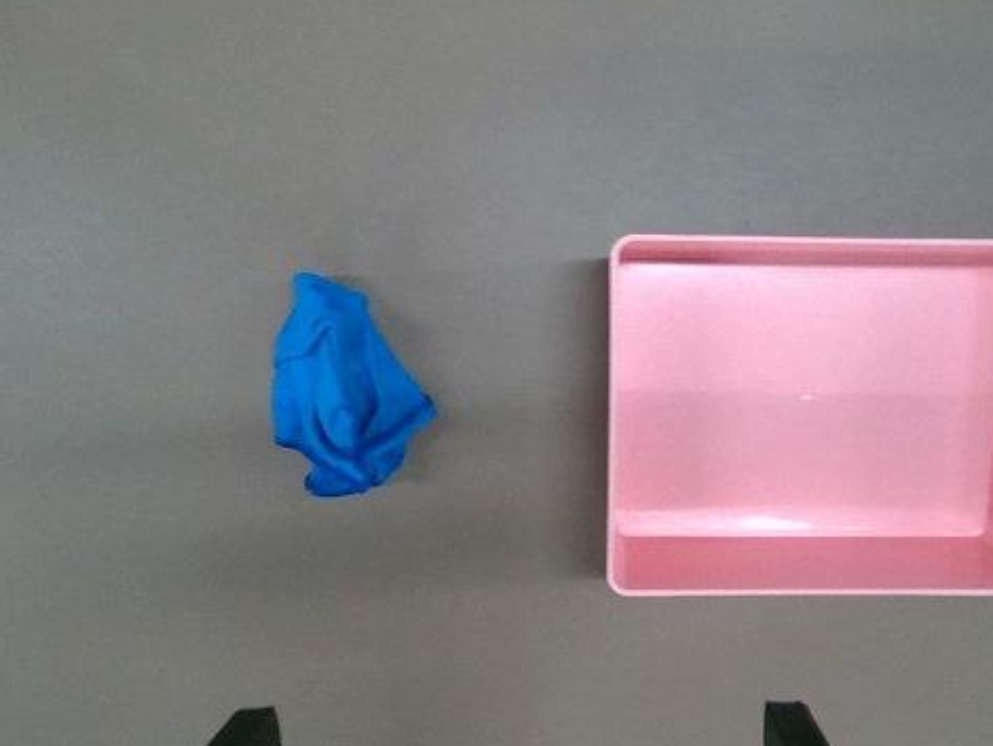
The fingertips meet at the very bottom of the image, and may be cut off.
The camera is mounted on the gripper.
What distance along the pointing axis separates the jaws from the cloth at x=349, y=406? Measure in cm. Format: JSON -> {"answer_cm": 40.8}
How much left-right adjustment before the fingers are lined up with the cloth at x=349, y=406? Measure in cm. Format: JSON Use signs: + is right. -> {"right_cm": -14.3}
